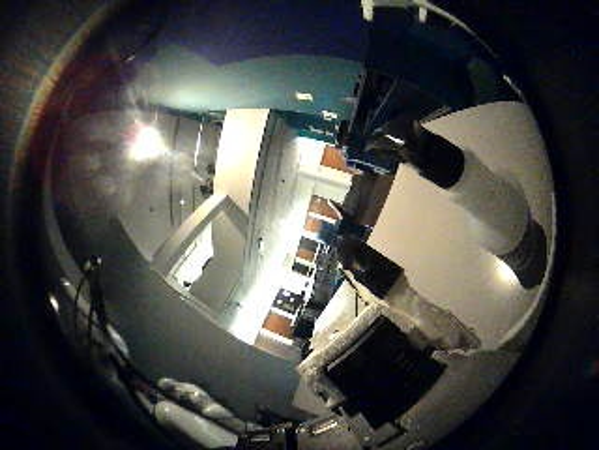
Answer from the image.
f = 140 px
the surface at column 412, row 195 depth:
1.4 ft.
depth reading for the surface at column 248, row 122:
10.3 ft.
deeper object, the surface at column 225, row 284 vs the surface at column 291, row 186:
The surface at column 291, row 186.
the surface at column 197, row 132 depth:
12.4 ft.
